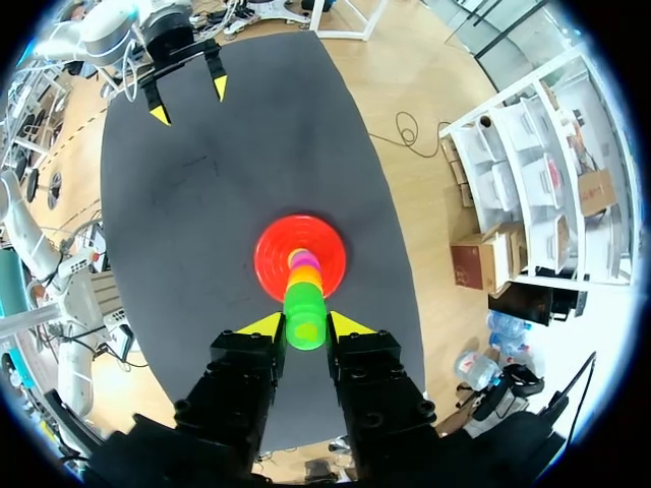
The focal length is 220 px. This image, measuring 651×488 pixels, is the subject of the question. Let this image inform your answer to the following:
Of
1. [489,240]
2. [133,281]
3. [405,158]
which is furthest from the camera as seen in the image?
[405,158]

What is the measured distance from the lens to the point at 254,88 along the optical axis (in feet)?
1.290

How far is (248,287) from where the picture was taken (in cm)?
39.6

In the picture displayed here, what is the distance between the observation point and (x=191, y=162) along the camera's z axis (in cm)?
37.9

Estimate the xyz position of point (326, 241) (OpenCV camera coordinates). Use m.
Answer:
(0.022, 0.007, 0.394)

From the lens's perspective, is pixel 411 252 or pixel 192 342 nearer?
pixel 192 342

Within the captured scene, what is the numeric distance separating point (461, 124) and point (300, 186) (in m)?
1.378

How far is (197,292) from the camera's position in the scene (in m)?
0.383

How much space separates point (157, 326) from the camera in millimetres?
369

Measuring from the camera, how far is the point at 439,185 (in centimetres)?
123.0

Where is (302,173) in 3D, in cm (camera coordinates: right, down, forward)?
(-2.2, -12.6, 40.9)

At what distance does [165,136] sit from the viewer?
0.368 metres

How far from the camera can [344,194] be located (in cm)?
41.9

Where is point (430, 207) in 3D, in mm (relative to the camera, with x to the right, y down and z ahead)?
(741, -189, 1217)

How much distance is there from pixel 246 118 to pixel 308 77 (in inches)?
7.15

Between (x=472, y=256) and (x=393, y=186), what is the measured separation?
0.668 metres

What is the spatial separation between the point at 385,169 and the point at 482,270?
2.840 feet

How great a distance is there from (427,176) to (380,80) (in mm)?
771

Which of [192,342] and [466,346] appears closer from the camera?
[192,342]

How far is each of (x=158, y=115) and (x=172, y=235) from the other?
24.5cm

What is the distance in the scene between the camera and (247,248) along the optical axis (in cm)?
39.6

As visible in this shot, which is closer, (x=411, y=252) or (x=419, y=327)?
(x=419, y=327)

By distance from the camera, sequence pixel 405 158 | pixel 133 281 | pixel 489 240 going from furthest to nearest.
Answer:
pixel 405 158, pixel 489 240, pixel 133 281
